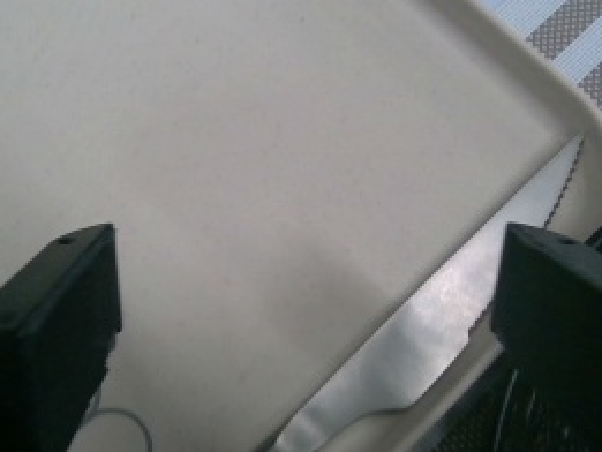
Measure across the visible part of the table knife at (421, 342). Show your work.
Real span: about 2.0 cm
Opposite edges: (392, 313), (444, 365)
Span in pixels = sqrt((444 - 392)^2 + (365 - 313)^2) = 74 px
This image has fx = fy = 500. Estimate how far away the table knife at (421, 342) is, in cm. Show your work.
Depth = focal length * real span / span in pixels = 500 * 2.0 / 74 = 13.5 cm
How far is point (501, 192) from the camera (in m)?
0.156
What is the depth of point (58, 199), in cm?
15.6
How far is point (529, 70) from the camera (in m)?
0.156
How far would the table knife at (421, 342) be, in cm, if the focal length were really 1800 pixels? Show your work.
Depth = focal length * real span / span in pixels = 1800 * 2.0 / 74 = 48.6 cm
